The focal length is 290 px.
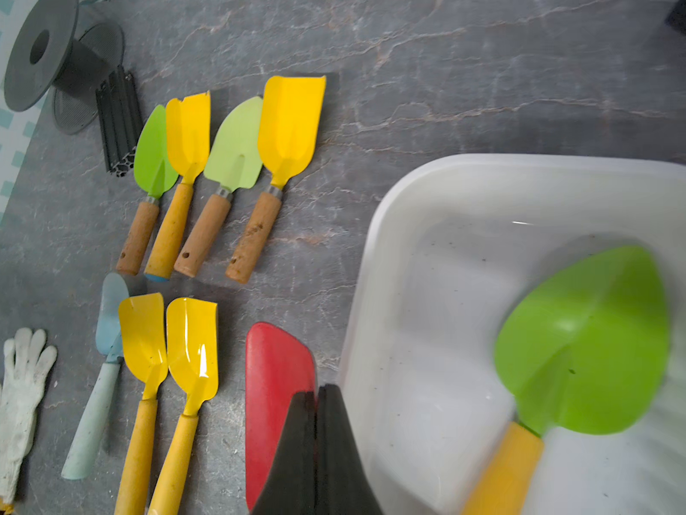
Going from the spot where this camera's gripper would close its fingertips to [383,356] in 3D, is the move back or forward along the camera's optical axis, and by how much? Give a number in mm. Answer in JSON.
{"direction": "forward", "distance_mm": 121}

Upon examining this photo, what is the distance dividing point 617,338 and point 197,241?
313 mm

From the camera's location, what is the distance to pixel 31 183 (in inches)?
18.17

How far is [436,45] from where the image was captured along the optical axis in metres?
0.252

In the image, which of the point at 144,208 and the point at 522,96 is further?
the point at 144,208

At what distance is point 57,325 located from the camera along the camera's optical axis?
1.216 ft

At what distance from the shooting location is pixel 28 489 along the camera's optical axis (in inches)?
13.25

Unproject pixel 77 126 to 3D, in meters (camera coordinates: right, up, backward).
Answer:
(-0.440, 0.201, -0.427)

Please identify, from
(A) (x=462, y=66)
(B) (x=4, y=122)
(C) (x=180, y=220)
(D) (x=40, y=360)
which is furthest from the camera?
(B) (x=4, y=122)

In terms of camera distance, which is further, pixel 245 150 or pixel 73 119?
pixel 73 119

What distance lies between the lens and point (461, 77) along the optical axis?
24.1 cm

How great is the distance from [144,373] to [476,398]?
0.322m

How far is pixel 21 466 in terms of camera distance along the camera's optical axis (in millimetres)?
348

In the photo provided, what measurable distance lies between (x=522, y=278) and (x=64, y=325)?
0.536m

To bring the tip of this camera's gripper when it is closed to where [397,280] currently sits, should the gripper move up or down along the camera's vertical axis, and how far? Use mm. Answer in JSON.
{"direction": "up", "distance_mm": 32}

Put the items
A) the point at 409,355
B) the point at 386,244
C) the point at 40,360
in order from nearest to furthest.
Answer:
the point at 386,244 → the point at 409,355 → the point at 40,360

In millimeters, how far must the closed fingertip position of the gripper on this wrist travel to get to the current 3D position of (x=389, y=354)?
130

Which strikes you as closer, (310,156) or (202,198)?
(310,156)

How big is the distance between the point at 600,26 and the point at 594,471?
0.266 metres

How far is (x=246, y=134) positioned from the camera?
30.1 centimetres

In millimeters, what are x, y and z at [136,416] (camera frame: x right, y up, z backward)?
(-210, -150, -275)

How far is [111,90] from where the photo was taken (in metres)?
0.380

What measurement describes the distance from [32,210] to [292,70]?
1.697ft

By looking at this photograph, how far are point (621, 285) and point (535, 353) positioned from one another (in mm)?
58

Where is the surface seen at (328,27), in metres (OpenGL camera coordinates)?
(-0.016, 0.221, -0.292)

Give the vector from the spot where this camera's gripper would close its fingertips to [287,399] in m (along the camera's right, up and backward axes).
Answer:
(-0.014, -0.006, -0.022)

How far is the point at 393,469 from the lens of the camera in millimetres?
206
